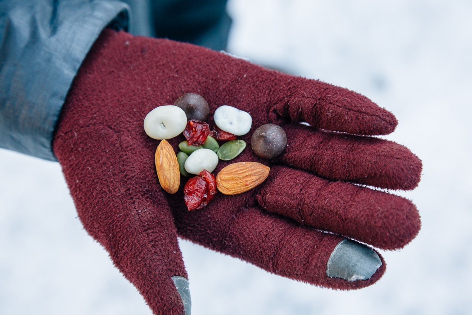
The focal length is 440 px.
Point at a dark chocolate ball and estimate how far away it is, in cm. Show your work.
Position in the image: (268, 141)
Edges: (252, 149), (284, 132)
Span in pixels = sqrt((284 - 252)^2 + (149 - 132)^2) = 36 px
Actual span: about 1.5 cm
Depth = focal length * actual span / span in pixels = 440 * 1.5 / 36 = 18.3 cm
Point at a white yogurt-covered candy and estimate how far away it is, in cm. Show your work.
Position in the image: (165, 122)
Edges: (144, 128), (186, 115)
Span in pixels = sqrt((186 - 144)^2 + (128 - 115)^2) = 44 px
Actual span: about 1.8 cm
Depth = focal length * actual span / span in pixels = 440 * 1.8 / 44 = 18.0 cm
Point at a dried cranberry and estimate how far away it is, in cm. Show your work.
Position in the image: (200, 190)
Edges: (188, 209), (210, 173)
Span in pixels = sqrt((210 - 188)^2 + (209 - 173)^2) = 42 px
Actual span: about 1.7 cm
Depth = focal length * actual span / span in pixels = 440 * 1.7 / 42 = 17.8 cm
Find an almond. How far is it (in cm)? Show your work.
Position in the image: (167, 167)
Edges: (162, 140), (172, 193)
Span in pixels = sqrt((172 - 162)^2 + (193 - 140)^2) = 54 px
Actual span: about 2.1 cm
Depth = focal length * actual span / span in pixels = 440 * 2.1 / 54 = 17.1 cm
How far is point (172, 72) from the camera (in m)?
0.198
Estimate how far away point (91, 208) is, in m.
0.170
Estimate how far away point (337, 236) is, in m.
0.163
